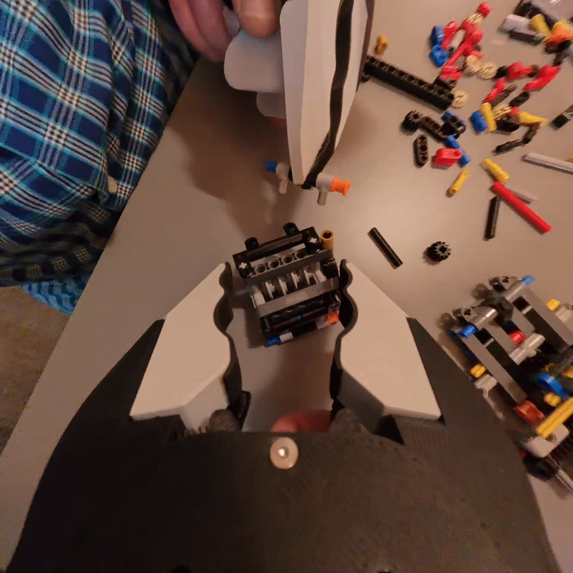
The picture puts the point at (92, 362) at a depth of 15.5 cm.
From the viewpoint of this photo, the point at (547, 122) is 18.0 cm away.
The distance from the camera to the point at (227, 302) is 10.2 cm.
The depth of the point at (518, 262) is 16.3 cm.
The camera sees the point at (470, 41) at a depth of 18.7 cm.
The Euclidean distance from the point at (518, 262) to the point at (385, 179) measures 10.6 cm.
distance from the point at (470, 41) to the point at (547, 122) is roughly 8.6 cm
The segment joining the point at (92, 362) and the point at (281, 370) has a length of 12.2 cm.
